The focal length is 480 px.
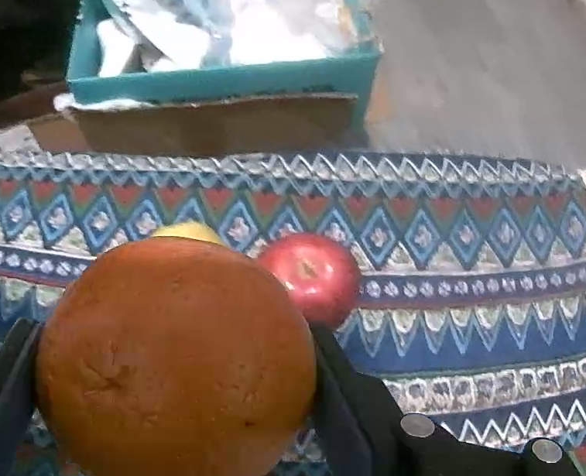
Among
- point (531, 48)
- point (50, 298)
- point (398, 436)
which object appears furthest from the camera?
point (531, 48)

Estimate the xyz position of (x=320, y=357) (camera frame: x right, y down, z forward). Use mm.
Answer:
(7, 26, 102)

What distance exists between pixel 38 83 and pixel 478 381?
2.878ft

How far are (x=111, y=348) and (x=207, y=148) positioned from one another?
517 mm

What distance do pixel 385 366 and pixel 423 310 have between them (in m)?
0.051

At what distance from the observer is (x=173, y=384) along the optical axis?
0.263ft

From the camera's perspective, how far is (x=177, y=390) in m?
0.080

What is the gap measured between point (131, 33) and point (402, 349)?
47.3 centimetres

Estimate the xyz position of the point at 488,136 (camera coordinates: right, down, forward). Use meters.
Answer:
(0.429, -0.204, 0.952)

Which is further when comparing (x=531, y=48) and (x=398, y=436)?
(x=531, y=48)

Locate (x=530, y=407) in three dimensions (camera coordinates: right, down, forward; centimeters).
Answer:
(17.9, 12.0, 30.2)

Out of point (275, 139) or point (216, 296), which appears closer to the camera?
point (216, 296)

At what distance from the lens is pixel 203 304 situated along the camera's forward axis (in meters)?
0.087

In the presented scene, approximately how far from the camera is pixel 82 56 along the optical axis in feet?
1.622

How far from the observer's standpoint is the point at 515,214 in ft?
1.209

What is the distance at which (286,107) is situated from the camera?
1.767 feet

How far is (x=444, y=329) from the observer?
338 mm

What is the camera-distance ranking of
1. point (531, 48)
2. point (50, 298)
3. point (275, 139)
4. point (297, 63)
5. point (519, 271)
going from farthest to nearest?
1. point (531, 48)
2. point (275, 139)
3. point (297, 63)
4. point (519, 271)
5. point (50, 298)

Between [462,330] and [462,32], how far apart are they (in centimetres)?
107.3

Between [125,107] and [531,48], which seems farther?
[531,48]

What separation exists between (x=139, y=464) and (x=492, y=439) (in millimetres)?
291

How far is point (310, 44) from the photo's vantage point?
0.514 m

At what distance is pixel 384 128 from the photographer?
0.940m
